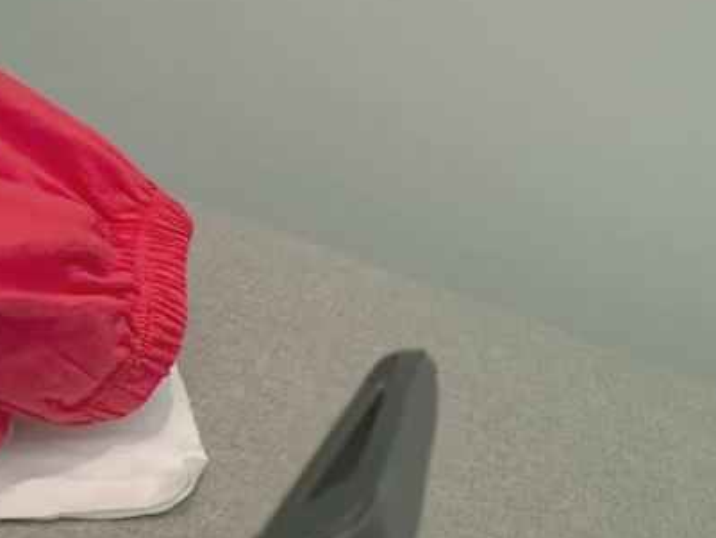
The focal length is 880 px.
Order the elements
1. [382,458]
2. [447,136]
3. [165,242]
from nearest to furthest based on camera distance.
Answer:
1. [382,458]
2. [165,242]
3. [447,136]

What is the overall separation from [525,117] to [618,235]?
0.123m

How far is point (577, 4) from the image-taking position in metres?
0.622

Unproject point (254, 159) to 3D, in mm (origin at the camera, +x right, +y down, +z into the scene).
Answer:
(-77, -85, 742)

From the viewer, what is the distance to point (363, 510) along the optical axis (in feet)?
0.281

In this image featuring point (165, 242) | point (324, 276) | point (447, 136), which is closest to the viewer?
point (165, 242)

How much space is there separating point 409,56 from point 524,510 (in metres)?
0.434

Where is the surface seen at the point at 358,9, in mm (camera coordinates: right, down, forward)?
(0, -189, 667)

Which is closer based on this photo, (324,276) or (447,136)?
(324,276)

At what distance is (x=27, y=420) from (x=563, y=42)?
1.525 feet

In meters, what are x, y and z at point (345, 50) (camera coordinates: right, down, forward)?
(-0.008, -0.162, 0.683)

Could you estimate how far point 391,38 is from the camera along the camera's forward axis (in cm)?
67.0

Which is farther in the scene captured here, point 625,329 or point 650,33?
point 625,329

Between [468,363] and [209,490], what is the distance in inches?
5.53

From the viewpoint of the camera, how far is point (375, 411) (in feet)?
0.321

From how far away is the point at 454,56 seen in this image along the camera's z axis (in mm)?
664

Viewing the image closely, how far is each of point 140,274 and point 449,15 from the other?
0.413 meters

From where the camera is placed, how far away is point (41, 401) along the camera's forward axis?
10.78 inches

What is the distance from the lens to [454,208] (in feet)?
2.356

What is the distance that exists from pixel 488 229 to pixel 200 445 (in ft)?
1.463

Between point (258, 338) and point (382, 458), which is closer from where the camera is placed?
point (382, 458)

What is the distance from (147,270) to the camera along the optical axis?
0.310 m

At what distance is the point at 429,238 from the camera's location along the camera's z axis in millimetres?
735
